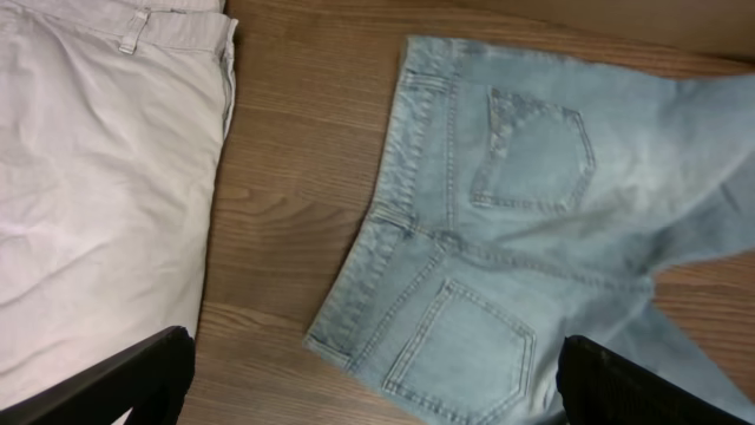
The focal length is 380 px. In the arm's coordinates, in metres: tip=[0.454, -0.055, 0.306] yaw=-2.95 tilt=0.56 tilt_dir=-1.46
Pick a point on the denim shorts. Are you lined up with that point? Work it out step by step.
Denim shorts: at (518, 213)
Spot straight below the gripper: (361, 275)
Error right in the picture ≈ 0.169 m
Error up in the picture ≈ 0.069 m
Picture right, in the arm's axes = (cos(yaw), sin(yaw)) = (cos(-2.95), sin(-2.95)) = (-0.982, -0.190)
Picture up, in the arm's axes = (-sin(yaw), cos(yaw)) = (0.190, -0.982)
Move = error right × picture right + error up × picture up = 0.169 × (-0.982, -0.190) + 0.069 × (0.190, -0.982) = (-0.153, -0.100) m
Target = tip + move = (0.454, -0.055) + (-0.153, -0.100) = (0.301, -0.155) m
Distance to move = √((-0.153)² + (-0.100)²) = 0.183 m
Lined up (within 0.02 m)? 0.183 ≥ 0.02, so no
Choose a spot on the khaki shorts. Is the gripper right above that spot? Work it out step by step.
Khaki shorts: at (106, 177)
Spot straight below the gripper: (361, 275)
Error right in the picture ≈ -0.240 m
Error up in the picture ≈ 0.090 m
Picture right, in the arm's axes = (cos(yaw), sin(yaw)) = (cos(-2.95), sin(-2.95)) = (-0.982, -0.190)
Picture up, in the arm's axes = (-sin(yaw), cos(yaw)) = (0.190, -0.982)
Move = error right × picture right + error up × picture up = -0.240 × (-0.982, -0.190) + 0.090 × (0.190, -0.982) = (0.253, -0.043) m
Target = tip + move = (0.454, -0.055) + (0.253, -0.043) = (0.707, -0.098) m
Distance to move = √(0.253² + (-0.043)²) = 0.257 m
Lined up (within 0.02 m)? 0.257 ≥ 0.02, so no
